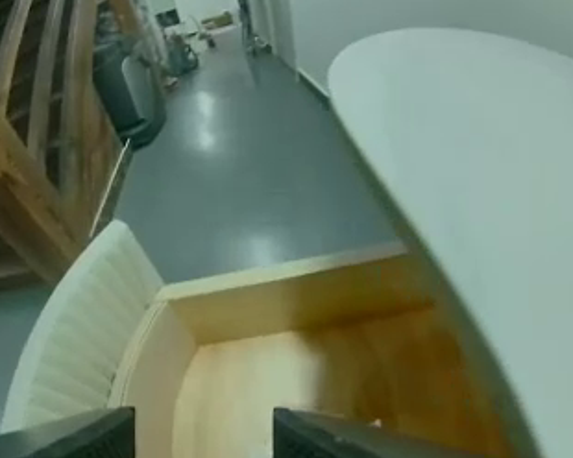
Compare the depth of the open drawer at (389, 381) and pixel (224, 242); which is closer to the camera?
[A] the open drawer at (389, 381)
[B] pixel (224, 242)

A

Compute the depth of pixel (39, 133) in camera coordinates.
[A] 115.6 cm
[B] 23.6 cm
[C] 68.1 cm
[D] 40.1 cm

C

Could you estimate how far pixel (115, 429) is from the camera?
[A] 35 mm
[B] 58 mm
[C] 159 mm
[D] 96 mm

B

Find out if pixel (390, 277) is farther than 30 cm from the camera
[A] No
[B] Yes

A

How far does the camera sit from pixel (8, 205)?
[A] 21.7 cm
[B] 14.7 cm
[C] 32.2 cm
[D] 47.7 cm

D

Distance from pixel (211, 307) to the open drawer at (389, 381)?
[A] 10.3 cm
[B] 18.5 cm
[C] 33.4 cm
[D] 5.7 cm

B

